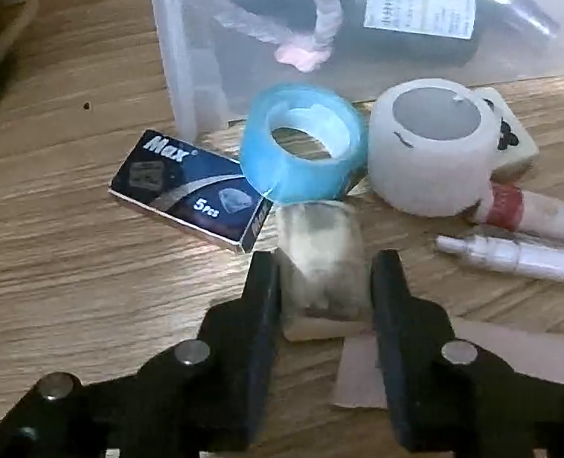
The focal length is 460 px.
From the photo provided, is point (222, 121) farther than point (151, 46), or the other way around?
point (151, 46)

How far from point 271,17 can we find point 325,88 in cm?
4.2

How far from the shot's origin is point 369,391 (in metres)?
0.12

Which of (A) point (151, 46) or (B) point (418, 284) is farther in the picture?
(A) point (151, 46)

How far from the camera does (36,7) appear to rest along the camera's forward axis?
0.13 m

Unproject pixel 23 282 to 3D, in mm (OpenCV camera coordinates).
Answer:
(-84, 20, 132)

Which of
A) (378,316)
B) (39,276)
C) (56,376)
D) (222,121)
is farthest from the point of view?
(222,121)

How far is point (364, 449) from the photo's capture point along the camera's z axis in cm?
11.4

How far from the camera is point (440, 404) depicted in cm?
7.2

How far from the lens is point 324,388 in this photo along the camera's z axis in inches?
4.81

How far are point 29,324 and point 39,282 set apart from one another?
0.046 ft

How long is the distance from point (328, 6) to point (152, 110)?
0.264ft

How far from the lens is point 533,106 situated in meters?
0.17

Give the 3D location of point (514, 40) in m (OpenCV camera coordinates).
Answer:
(0.091, -0.072, 0.152)

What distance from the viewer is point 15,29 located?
0.451ft

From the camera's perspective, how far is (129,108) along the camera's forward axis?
0.542ft

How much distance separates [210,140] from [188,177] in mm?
23
